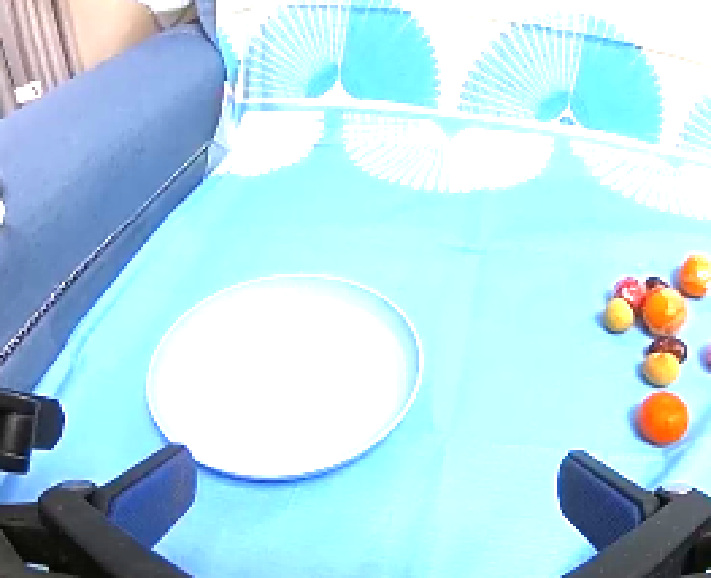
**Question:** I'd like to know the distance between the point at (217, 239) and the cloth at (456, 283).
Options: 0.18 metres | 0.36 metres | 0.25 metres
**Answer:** 0.25 metres

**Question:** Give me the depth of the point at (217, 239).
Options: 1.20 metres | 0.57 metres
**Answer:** 0.57 metres

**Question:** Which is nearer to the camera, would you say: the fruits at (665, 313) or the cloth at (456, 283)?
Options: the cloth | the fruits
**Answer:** the fruits

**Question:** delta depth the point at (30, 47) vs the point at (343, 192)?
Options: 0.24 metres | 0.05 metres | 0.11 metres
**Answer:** 0.24 metres

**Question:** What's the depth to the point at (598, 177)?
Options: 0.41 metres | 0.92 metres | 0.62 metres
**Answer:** 0.62 metres

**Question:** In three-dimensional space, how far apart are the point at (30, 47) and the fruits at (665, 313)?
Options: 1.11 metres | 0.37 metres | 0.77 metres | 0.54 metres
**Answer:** 1.11 metres

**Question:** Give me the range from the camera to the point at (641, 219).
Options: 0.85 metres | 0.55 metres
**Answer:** 0.55 metres

